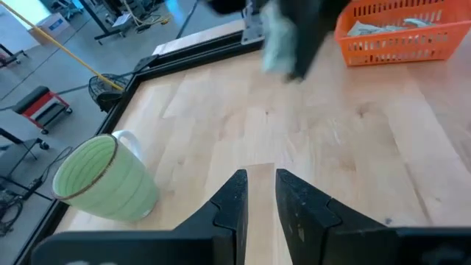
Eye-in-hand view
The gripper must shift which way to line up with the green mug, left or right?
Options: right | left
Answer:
left
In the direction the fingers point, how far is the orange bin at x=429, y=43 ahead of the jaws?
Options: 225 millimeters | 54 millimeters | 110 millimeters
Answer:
225 millimeters
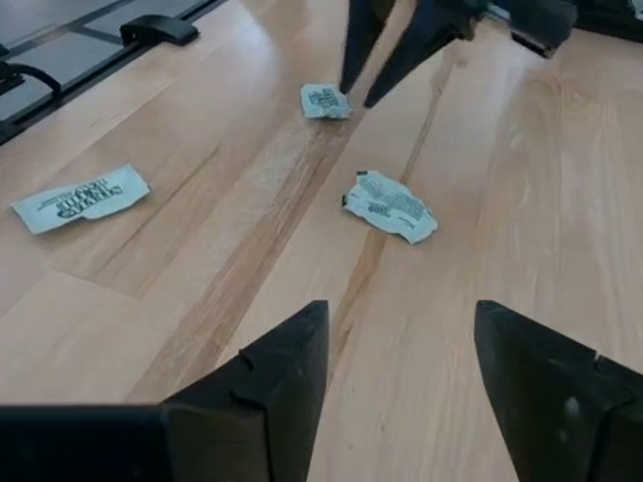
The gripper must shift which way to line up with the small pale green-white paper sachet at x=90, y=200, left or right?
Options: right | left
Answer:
left
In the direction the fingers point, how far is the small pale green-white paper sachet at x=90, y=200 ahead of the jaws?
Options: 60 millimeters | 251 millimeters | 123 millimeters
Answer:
123 millimeters
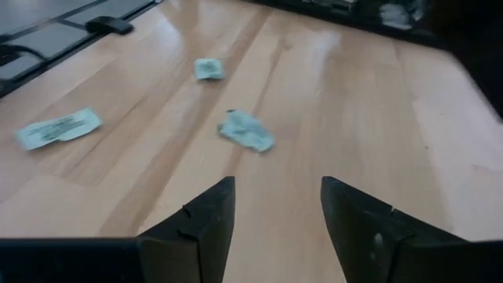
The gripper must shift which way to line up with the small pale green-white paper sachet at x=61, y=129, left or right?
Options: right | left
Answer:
left
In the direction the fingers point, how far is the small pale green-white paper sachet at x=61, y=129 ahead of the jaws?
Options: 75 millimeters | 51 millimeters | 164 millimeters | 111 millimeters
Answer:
111 millimeters
